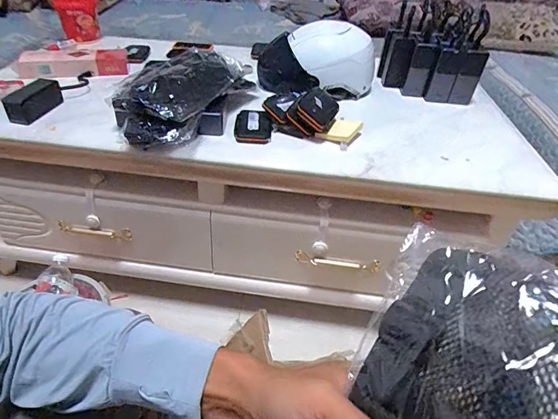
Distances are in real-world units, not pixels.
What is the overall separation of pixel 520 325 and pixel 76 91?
1007 mm

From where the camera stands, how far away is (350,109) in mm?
946

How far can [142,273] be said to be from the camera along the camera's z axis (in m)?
1.009

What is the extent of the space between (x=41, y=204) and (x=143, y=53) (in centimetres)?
57.4

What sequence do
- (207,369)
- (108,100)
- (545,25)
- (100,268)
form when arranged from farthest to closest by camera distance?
(545,25), (100,268), (108,100), (207,369)

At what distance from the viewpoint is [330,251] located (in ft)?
2.975

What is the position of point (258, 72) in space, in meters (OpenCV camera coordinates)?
(-0.062, -0.402, 1.104)

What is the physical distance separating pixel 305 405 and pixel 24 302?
0.270m

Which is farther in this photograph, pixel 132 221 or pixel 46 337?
pixel 132 221

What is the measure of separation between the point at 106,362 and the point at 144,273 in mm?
743

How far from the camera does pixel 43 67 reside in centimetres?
99.3

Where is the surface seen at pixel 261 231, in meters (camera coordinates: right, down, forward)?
(-0.044, 0.054, 0.897)

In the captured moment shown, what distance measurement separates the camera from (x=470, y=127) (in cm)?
94.9

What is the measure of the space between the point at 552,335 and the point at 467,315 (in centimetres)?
3.8

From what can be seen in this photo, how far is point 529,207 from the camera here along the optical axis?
77.1cm

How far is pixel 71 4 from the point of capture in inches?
44.11

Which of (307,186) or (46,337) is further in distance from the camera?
(307,186)

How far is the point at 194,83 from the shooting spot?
2.592 feet

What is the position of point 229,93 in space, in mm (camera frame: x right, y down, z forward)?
(-114, -266, 852)

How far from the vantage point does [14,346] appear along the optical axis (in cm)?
30.8

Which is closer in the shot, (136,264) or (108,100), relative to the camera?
(108,100)

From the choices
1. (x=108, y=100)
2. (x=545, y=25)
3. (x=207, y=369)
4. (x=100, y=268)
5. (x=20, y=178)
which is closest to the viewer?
(x=207, y=369)

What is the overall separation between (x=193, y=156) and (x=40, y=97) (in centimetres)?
41.1
